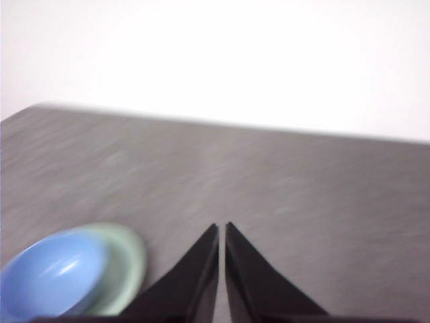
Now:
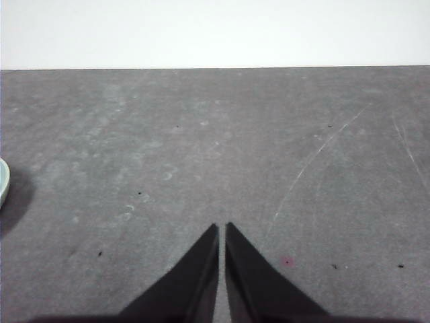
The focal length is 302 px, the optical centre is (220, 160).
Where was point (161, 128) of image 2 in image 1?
[249, 211]
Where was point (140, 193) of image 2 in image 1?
hidden
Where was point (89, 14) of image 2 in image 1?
[195, 81]
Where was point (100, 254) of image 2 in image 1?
out of view
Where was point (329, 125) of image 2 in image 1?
[401, 232]
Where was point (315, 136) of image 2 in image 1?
[386, 245]
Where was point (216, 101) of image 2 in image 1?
[297, 182]
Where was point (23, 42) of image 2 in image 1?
[140, 97]
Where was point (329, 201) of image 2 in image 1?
out of view
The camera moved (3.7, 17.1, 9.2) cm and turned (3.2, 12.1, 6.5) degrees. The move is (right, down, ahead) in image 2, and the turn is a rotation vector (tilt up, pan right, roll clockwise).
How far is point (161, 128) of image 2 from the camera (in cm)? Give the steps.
Same point in image 1: (249, 211)
Lens distortion: small
With the camera's turn undone = (249, 211) rotated by (-3.2, -12.1, -6.5) degrees = (192, 229)
Disparity in y = 229 - 128 = 101 px
Pixels from centre = 229 - 160 = 69 px
Depth = (focal length * move down - pixels from centre * move ahead) / disparity = (302 * 17.1 - 69 * 9.2) / 101 = (5164.2 - 634.8) / 101 = 4529.4 / 101 = 44.8 cm
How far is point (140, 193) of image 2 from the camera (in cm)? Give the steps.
Same point in image 1: hidden, so can't triangulate
Depth ~ 33.0 cm
